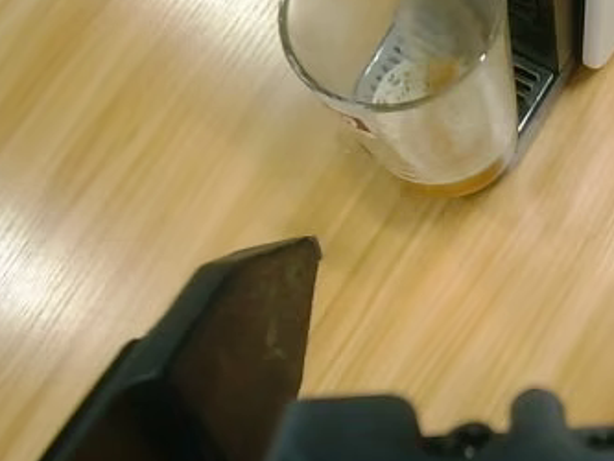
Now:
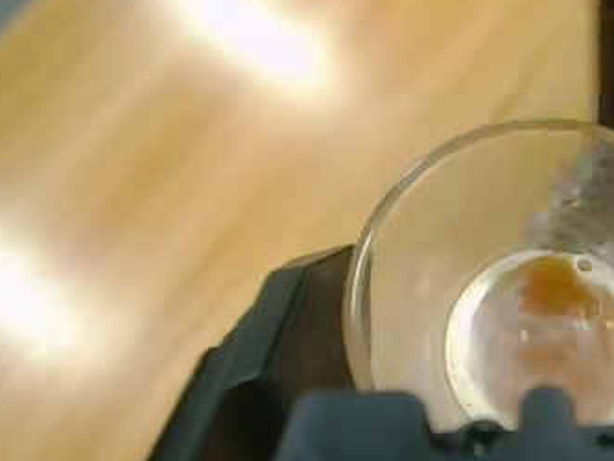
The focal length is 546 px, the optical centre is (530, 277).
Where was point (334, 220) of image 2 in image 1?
[211, 81]
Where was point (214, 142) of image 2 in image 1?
[110, 23]
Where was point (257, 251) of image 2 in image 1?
[148, 111]
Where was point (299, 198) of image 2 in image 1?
[182, 64]
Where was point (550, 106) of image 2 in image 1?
out of view
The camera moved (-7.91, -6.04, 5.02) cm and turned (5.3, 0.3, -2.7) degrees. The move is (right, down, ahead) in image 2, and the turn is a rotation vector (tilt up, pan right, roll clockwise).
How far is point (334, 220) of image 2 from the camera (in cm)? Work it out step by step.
In image 1: (211, 81)
Lens distortion: small
Without the rotation = (211, 81) rotated by (-5.3, -0.3, 2.7) degrees = (225, 122)
Shift in x = 225 - 334 = -109 px
Pixels from centre = 225 - 530 = -305 px
Depth = (focal length · move right - pixels from centre · move ahead) / shift = (546 · (-7.91) - (-305) · 5.02) / (-109) = (-4318.86 - (-1531.1)) / (-109) = -2787.76 / (-109) = 25.6 cm
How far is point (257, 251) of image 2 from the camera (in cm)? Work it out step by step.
In image 1: (148, 111)
Lens distortion: small
Without the rotation = (148, 111) rotated by (-5.3, -0.3, 2.7) degrees = (160, 147)
Shift in y = 147 - 251 = -104 px
Pixels from centre = 147 - 277 = -130 px
Depth = (focal length · move down - pixels from centre · move ahead) / shift = (546 · (-6.04) - (-130) · 5.02) / (-104) = (-3297.84 - (-652.6)) / (-104) = -2645.24 / (-104) = 25.4 cm
